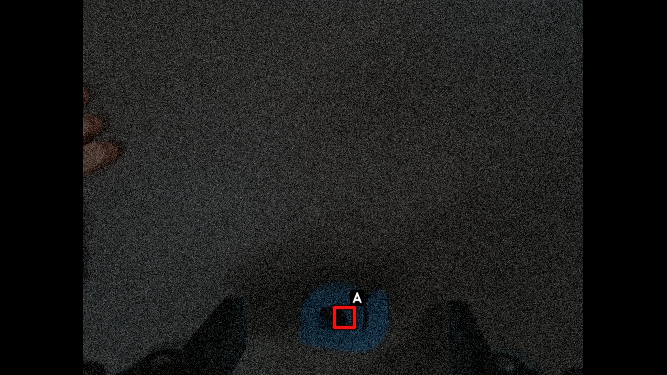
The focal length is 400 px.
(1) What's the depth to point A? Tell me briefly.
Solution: Somewhere near 6.1 inches.
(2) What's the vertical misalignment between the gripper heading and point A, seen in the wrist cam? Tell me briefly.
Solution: Moving 0.3 inches up aligns it.
